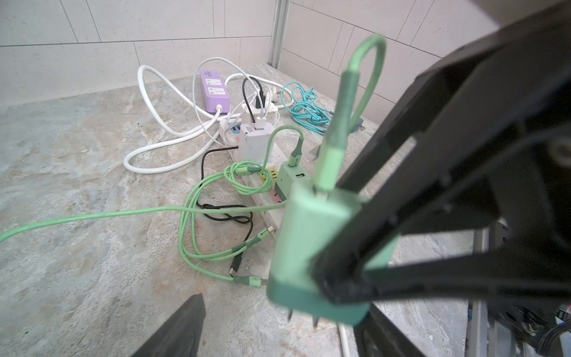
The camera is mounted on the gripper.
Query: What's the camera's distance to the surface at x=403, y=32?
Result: 50.7 centimeters.
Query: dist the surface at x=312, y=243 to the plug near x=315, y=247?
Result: 0.2 centimeters.
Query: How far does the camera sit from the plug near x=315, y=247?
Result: 7.1 centimeters.
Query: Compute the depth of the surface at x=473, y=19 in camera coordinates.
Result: 42.7 centimeters.
